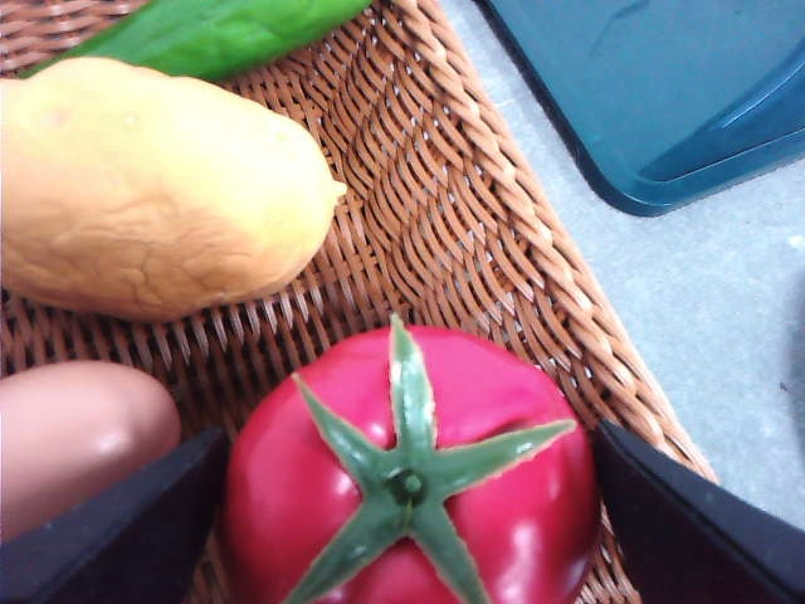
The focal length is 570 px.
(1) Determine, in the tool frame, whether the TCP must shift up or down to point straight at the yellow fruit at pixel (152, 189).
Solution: Up.
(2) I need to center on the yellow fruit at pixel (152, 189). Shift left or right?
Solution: Left.
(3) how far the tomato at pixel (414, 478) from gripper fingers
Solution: Around 1.9cm.
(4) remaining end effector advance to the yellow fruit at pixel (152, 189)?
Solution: Around 2.6cm.
